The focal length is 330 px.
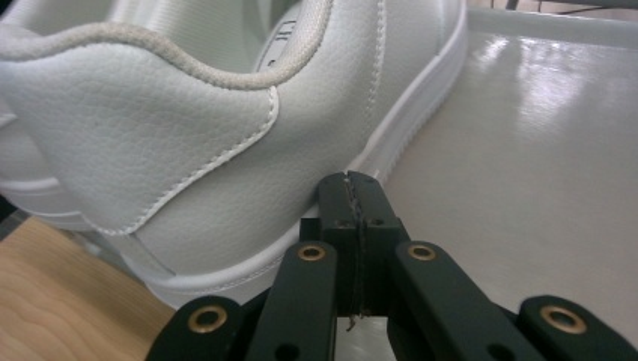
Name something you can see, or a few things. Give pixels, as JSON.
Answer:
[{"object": "sneaker", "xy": [224, 136]}]

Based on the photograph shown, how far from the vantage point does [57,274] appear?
0.37m

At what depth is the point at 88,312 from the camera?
33.6 centimetres

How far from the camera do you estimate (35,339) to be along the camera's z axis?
326 mm

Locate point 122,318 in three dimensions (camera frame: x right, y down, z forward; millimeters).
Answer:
(-198, 140, 328)

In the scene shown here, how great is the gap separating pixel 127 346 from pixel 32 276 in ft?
0.53

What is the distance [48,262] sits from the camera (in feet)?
1.24

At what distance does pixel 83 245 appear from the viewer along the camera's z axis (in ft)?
1.27

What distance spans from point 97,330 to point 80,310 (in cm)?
3.4

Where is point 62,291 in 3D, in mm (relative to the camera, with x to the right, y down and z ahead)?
(-280, 121, 354)

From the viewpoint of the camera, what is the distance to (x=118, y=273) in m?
0.36

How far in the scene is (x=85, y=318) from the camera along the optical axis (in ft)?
1.09

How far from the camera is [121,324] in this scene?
325 millimetres
